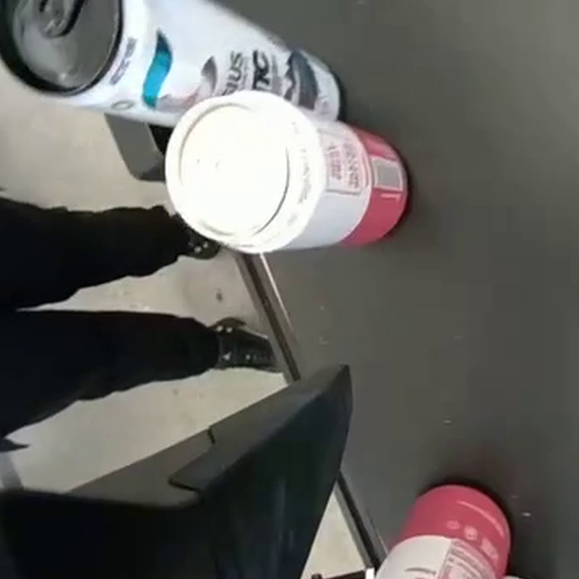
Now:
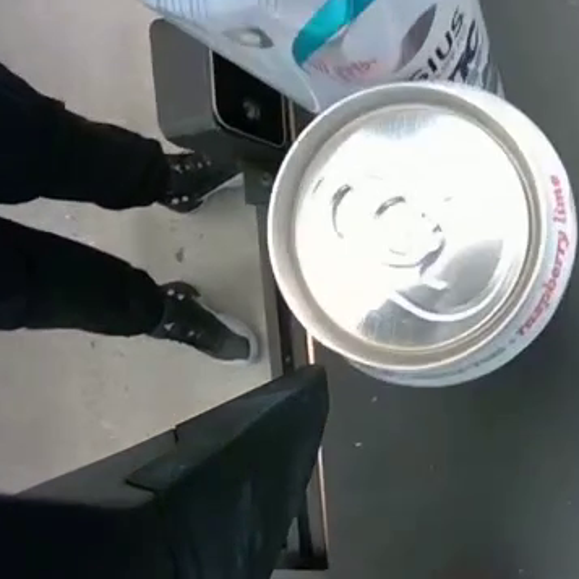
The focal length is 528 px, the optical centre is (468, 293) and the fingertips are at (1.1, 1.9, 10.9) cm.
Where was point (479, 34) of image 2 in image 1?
[265, 57]
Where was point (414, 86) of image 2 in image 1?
[210, 101]
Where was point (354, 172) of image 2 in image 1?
[203, 152]
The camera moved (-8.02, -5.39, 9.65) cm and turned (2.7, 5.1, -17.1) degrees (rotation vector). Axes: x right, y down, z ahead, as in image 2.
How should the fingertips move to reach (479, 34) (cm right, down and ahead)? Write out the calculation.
Same point in image 1: (265, 57)
Lens distortion: small
Corrected for the turn = (265, 57) rotated by (-2.7, -5.1, 17.1) degrees = (292, 23)
Shift in x = 292 − 479 = -187 px
Pixels from centre = 292 − 468 = -176 px
Depth = (focal length × move right − pixels from centre × move ahead) / shift = (528 × (-8.02) − (-176) × 9.65) / (-187) = (-4234.56 − (-1698.4)) / (-187) = -2536.16 / (-187) = 13.6 cm
Right of the camera = (x − centre x) × depth / focal length = (479 − 468) × 13.6 / 528 = 0.3 cm
Down from the camera = (y − centre y) × depth / focal length = (34 − 293) × 13.6 / 528 = -6.7 cm
Offset = (right, down, depth) − fingertips = (0.3, -6.7, 13.6) − (1.1, 1.9, 10.9) = (-0.8, -8.6, 2.7) cm
If I closed now, would that point be between the fingertips? no
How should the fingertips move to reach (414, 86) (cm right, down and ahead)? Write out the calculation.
Same point in image 1: (210, 101)
Lens distortion: small
Corrected for the turn = (210, 101) rotated by (-2.7, -5.1, 17.1) degrees = (223, 45)
Shift in x = 223 − 414 = -191 px
Pixels from centre = 223 − 468 = -245 px
Depth = (focal length × move right − pixels from centre × move ahead) / shift = (528 × (-8.02) − (-245) × 9.65) / (-191) = (-4234.56 − (-2364.25)) / (-191) = -1870.31 / (-191) = 9.8 cm
Right of the camera = (x − centre x) × depth / focal length = (414 − 468) × 9.8 / 528 = -1.0 cm
Down from the camera = (y − centre y) × depth / focal length = (86 − 293) × 9.8 / 528 = -3.8 cm
Offset = (right, down, depth) − fingertips = (-1.0, -3.8, 9.8) − (1.1, 1.9, 10.9) = (-2.1, -5.7, -1.1) cm
If I closed now, would that point be between the fingertips? no
